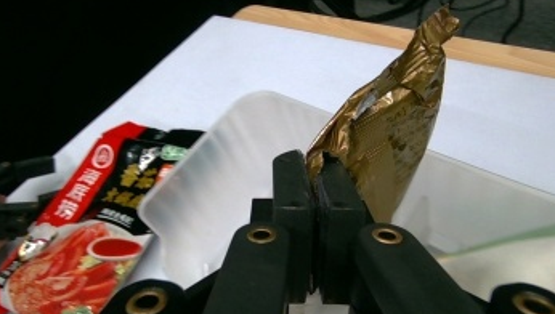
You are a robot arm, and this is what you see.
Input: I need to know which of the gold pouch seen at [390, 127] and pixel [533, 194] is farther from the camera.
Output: Pixel [533, 194]
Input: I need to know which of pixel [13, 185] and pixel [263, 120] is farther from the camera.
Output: Pixel [13, 185]
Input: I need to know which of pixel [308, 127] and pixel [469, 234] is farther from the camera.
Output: Pixel [308, 127]
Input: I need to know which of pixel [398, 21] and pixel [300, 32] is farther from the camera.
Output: Pixel [398, 21]
